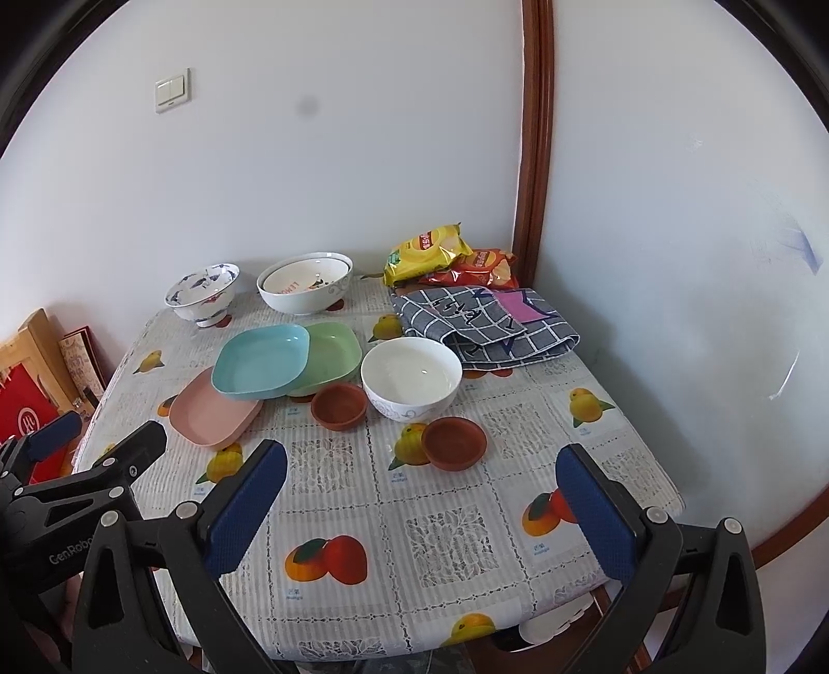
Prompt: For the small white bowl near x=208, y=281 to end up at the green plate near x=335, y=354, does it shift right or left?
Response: right

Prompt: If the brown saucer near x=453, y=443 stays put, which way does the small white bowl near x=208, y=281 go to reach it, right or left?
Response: right

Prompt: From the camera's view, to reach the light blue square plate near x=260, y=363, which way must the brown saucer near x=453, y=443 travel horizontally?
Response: left

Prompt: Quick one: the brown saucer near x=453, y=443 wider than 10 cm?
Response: no

